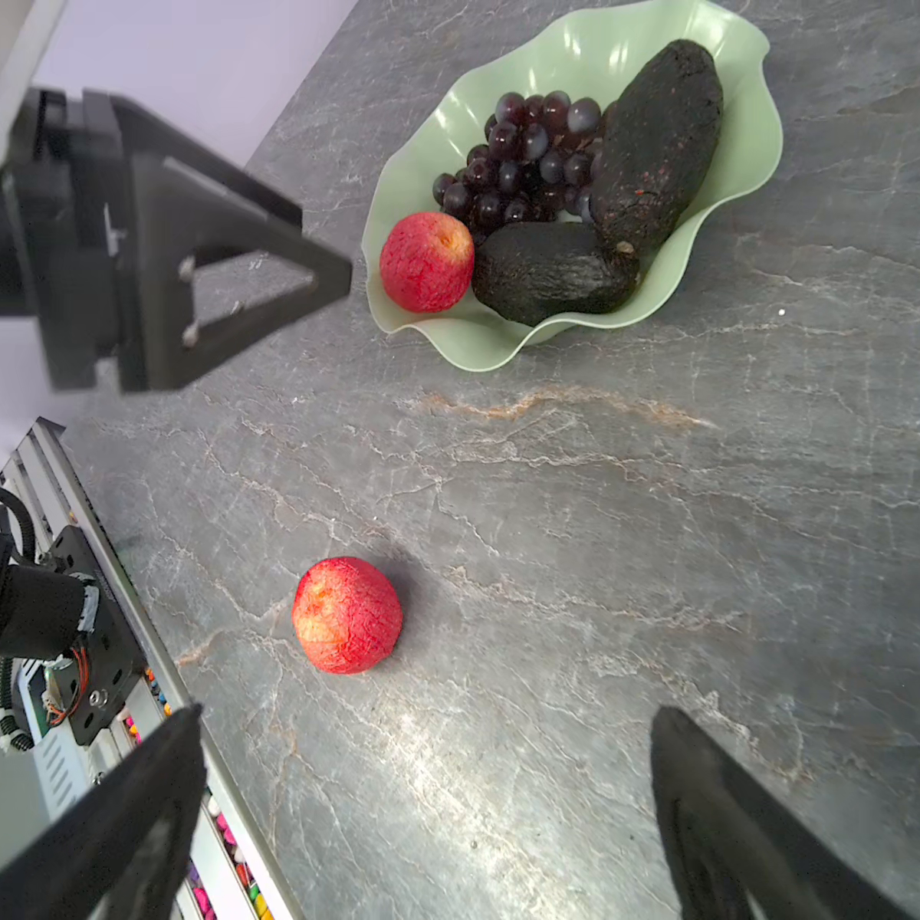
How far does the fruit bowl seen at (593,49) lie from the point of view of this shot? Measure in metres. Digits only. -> 0.310
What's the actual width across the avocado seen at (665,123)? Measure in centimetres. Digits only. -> 4.7
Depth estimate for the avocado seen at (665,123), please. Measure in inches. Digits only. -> 8.7
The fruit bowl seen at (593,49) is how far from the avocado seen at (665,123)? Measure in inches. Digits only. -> 5.0
